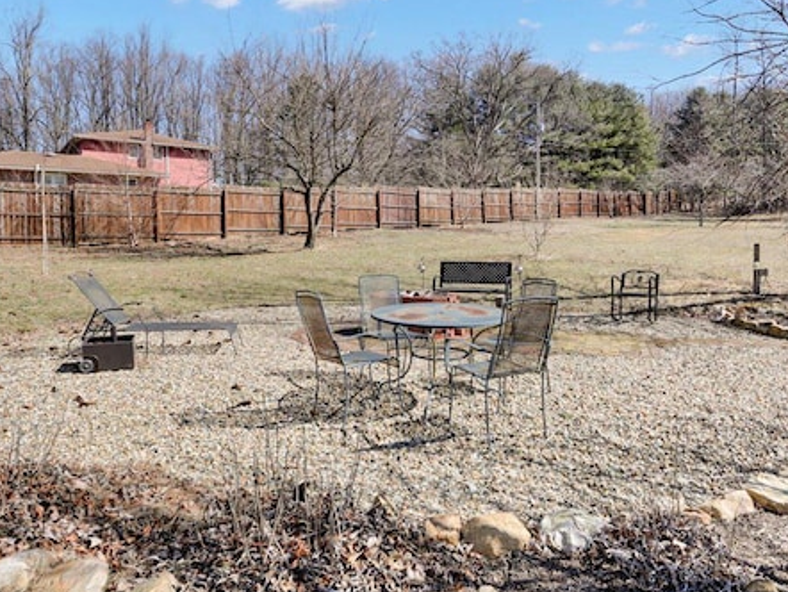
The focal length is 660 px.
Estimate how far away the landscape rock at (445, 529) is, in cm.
297.1
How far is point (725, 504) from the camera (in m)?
3.274
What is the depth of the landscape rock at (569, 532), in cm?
300.6
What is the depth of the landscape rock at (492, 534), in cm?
291.3
